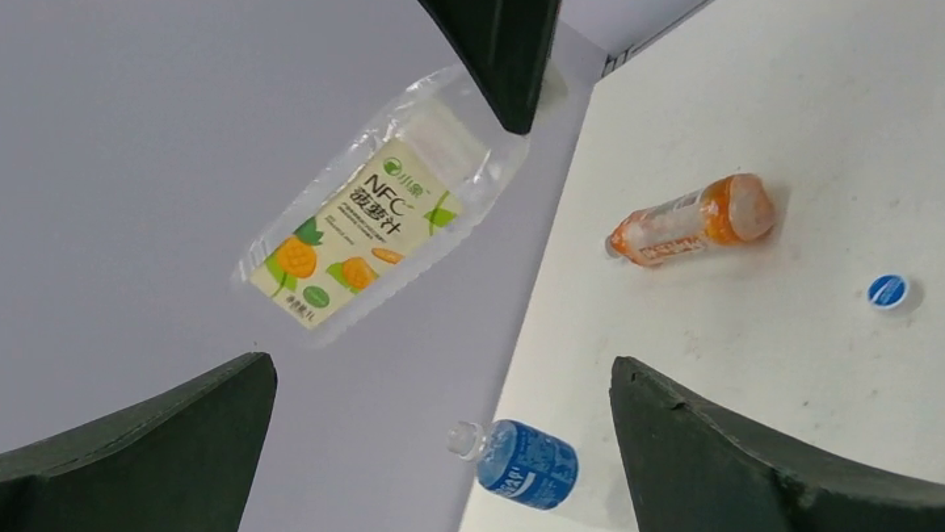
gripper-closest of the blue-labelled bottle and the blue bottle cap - the blue-labelled bottle
